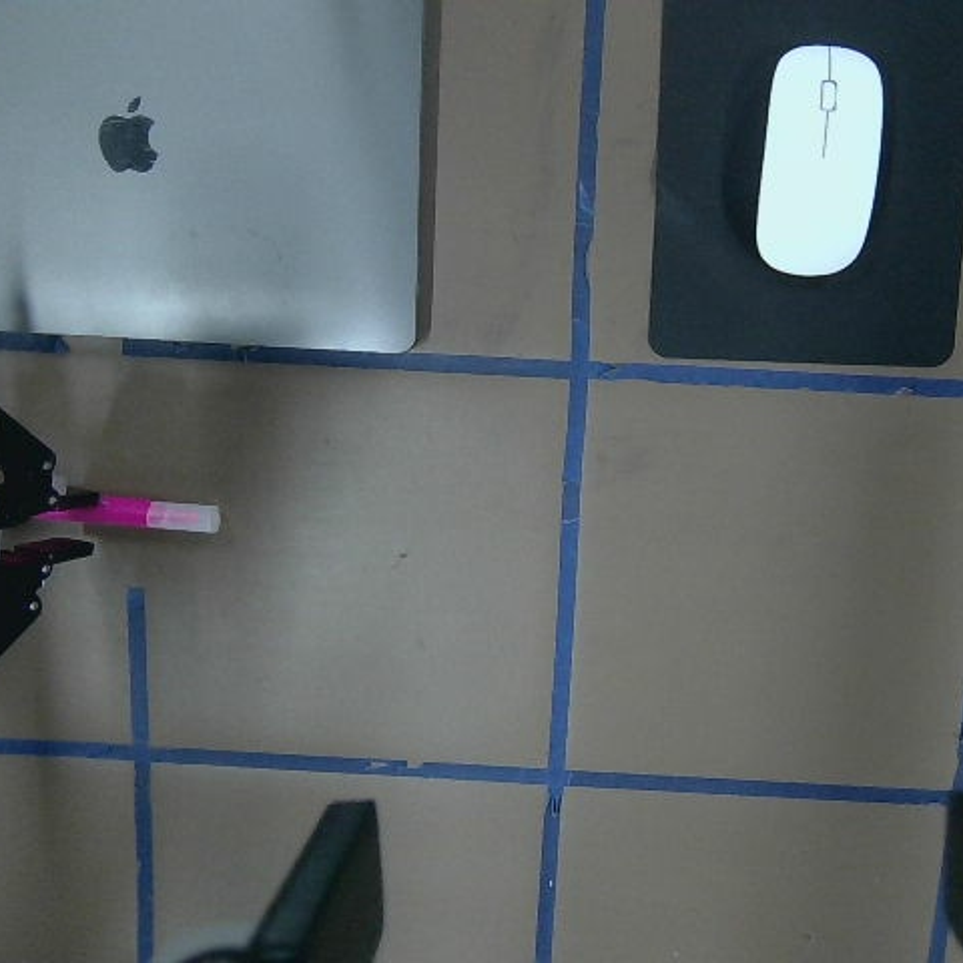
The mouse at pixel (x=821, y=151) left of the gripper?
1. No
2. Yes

1. No

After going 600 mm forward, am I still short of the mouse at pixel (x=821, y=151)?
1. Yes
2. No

2. No

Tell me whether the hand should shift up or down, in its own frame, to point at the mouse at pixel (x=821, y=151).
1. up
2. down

1. up

